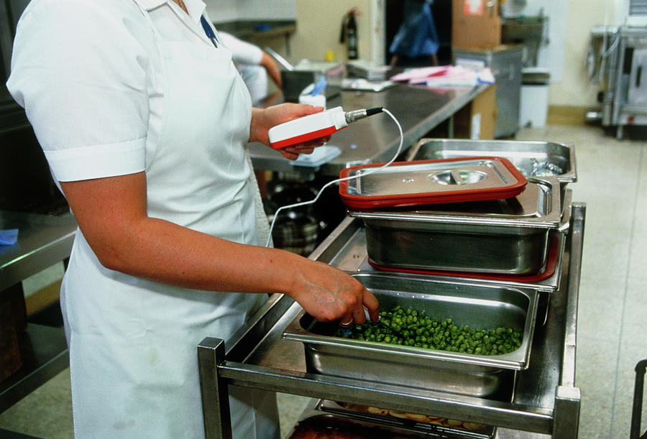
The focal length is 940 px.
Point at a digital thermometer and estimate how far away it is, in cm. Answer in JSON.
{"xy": [315, 126], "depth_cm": 139.6}
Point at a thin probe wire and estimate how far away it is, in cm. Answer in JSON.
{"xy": [338, 179], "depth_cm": 139.7}
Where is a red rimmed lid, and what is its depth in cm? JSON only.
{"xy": [430, 182], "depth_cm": 141.7}
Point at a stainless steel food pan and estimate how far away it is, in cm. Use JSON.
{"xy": [419, 358], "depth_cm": 118.9}
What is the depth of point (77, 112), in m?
1.097
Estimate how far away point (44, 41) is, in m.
1.100
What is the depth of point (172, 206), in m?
1.251
